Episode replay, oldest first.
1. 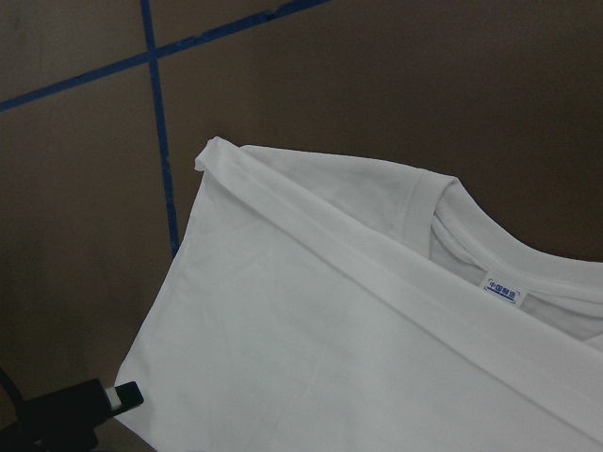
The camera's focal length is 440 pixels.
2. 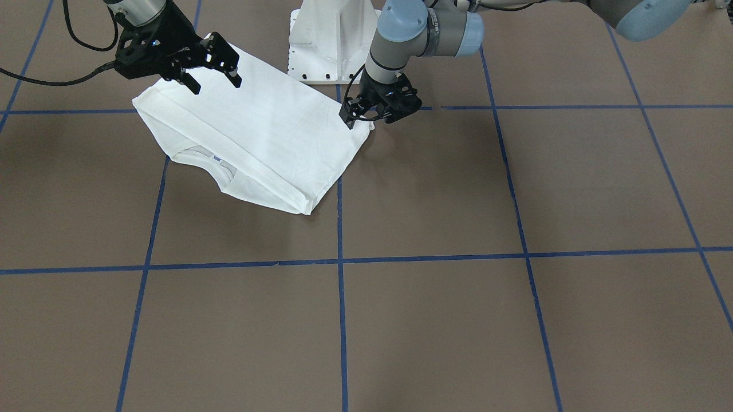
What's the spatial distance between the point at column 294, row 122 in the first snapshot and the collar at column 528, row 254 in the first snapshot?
My estimate is 8.0 inches.
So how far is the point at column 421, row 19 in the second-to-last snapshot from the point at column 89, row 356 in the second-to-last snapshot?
It comes to 17.6 inches.
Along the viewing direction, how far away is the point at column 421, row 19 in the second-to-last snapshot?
Maybe 13.1 inches.
